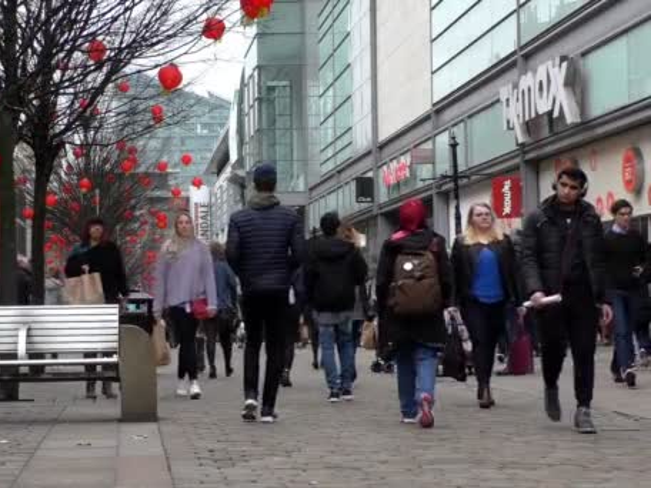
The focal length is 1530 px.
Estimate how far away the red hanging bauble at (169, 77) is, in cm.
1654.7
